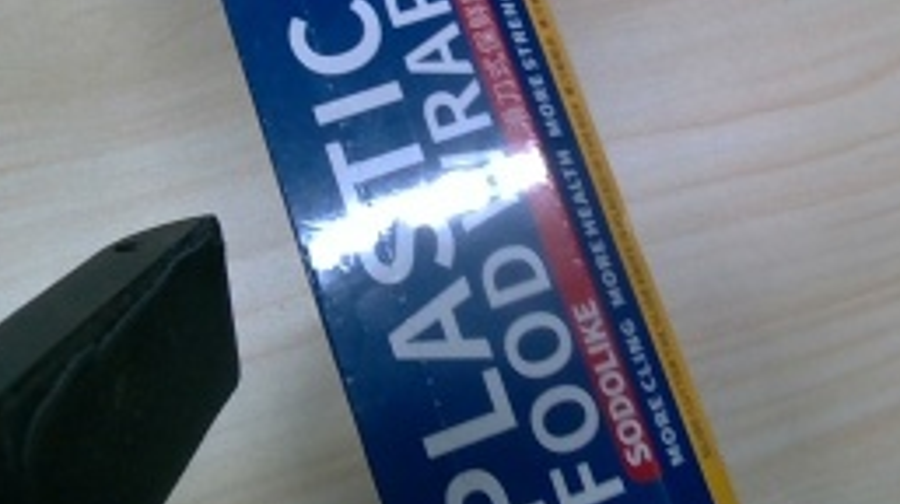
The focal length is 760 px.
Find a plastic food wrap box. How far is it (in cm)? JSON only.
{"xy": [481, 246], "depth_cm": 11.3}
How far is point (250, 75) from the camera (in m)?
0.114
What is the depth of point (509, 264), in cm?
11.3
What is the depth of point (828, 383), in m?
0.177
